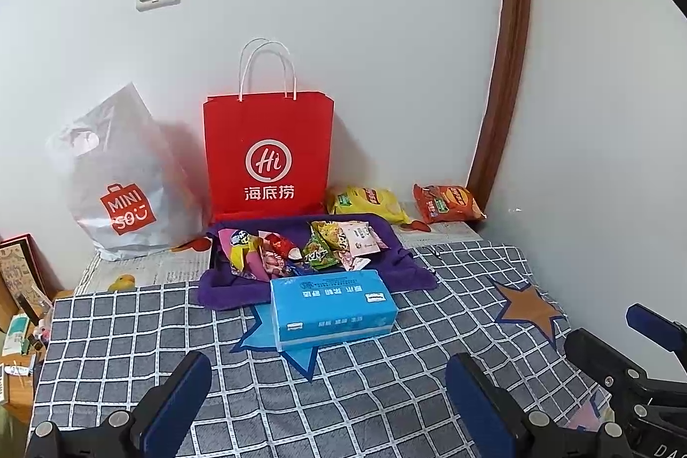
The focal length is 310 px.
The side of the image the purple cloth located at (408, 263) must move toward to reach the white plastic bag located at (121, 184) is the left.
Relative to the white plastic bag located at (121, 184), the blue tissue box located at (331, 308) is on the right in the image.
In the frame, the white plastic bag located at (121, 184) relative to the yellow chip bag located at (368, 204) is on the left.
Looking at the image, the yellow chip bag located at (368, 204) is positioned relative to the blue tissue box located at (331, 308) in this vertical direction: up.
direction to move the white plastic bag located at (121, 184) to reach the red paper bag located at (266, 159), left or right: right
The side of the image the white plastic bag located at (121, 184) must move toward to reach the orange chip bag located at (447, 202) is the right.
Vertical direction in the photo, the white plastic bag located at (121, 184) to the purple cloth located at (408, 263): down.
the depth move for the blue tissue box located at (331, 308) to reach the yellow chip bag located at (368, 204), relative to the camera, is farther
